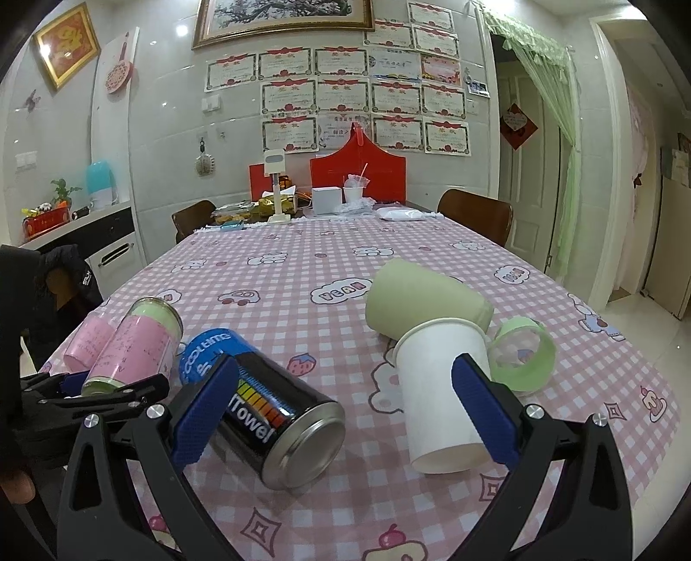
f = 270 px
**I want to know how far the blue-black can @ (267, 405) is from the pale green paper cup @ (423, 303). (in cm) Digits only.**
14.9

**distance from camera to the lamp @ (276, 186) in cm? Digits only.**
79.1

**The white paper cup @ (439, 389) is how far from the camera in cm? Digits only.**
13.7

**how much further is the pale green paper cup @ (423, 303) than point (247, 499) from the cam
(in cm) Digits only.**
9.9

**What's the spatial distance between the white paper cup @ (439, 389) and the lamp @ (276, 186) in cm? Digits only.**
79.5

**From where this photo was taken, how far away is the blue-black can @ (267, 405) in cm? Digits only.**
12.0

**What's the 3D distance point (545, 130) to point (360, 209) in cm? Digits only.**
195.1

